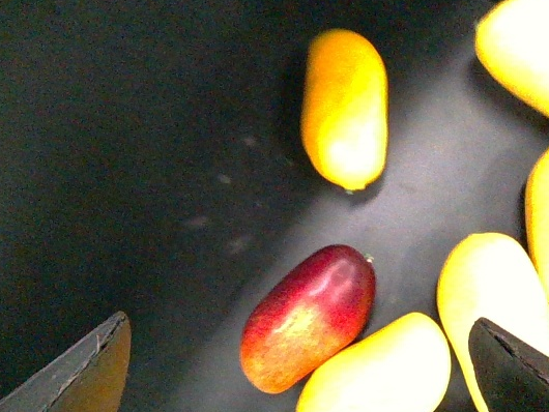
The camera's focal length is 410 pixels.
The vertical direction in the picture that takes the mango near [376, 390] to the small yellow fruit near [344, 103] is up.
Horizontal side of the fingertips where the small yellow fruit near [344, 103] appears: right
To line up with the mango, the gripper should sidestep right.
